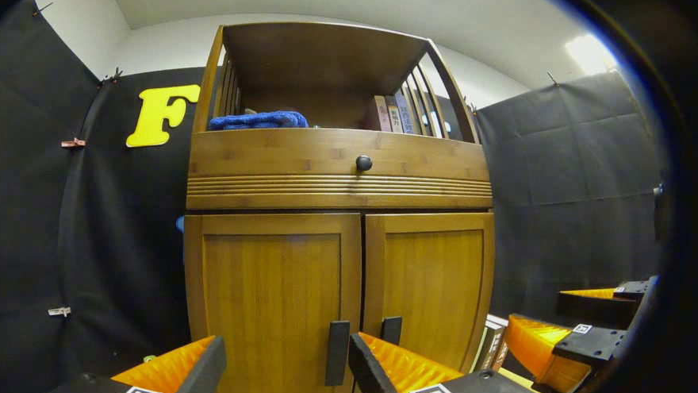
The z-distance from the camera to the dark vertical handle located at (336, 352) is 13 in.
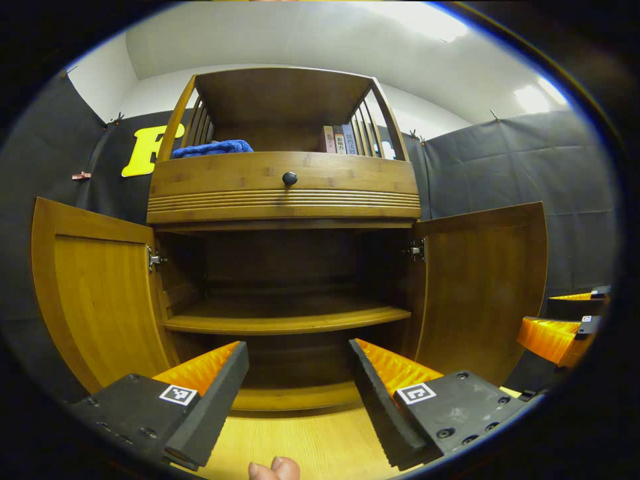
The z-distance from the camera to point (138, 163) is 25 in.
